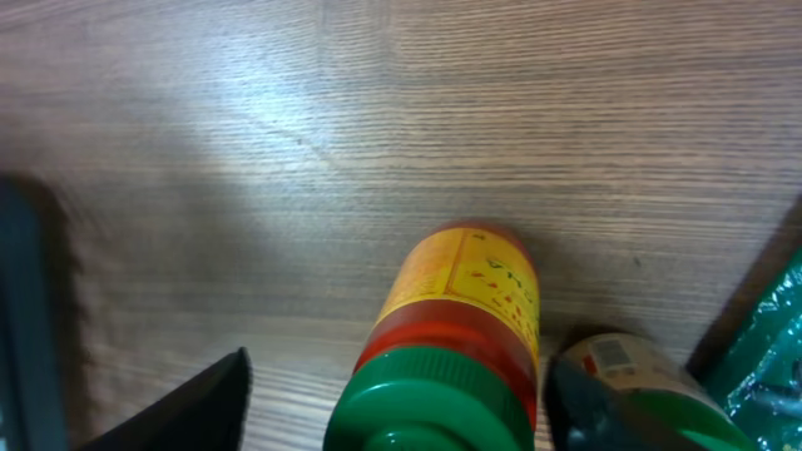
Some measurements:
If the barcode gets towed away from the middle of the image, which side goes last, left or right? left
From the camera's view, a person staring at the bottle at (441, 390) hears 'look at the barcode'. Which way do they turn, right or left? right
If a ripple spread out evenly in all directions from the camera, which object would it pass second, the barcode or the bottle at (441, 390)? the barcode
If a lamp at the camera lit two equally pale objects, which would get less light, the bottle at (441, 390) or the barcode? the barcode
